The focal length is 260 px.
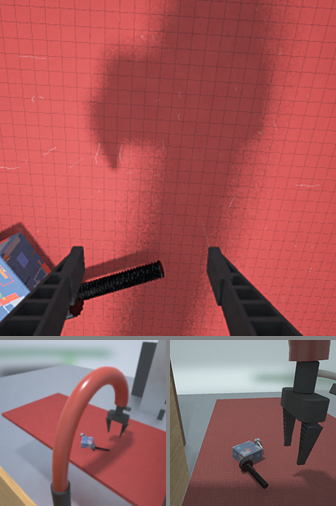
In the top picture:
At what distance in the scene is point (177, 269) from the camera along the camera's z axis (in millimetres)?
263

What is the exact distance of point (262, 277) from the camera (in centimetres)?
27.3

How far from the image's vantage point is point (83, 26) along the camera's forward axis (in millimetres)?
187

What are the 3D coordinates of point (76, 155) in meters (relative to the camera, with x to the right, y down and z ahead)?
(-0.079, -0.011, 0.218)

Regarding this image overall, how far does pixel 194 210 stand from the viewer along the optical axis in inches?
9.55

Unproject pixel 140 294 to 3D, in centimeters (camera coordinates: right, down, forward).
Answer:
(-2.9, 13.2, 27.1)

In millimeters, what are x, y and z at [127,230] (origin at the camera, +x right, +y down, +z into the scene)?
(-39, 59, 245)

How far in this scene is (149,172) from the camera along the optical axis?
0.746 feet

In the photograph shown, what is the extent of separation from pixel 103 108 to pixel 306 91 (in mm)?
160

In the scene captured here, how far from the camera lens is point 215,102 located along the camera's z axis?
0.695ft

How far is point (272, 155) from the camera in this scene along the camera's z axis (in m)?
0.230

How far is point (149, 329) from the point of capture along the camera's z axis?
28.8cm

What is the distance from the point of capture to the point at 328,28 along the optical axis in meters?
0.200
